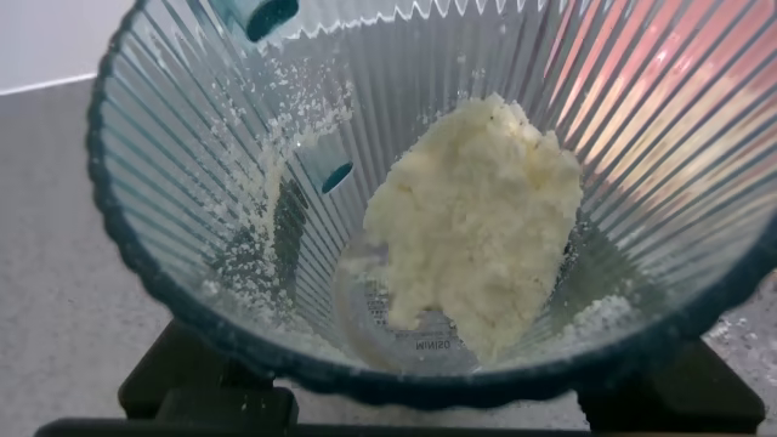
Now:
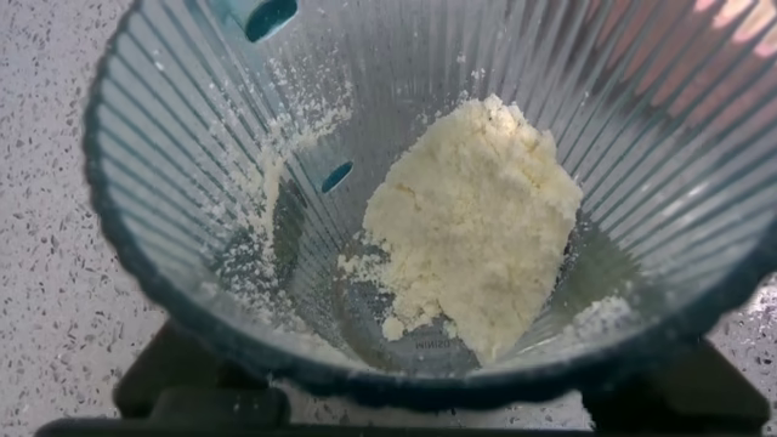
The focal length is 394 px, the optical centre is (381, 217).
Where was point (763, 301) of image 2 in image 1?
hidden
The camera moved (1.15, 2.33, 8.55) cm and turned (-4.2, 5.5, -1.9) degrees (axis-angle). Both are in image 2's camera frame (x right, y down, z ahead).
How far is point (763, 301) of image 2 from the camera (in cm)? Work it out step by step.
Same point in image 1: hidden, so can't triangulate
Estimated depth ≈ 13.3 cm
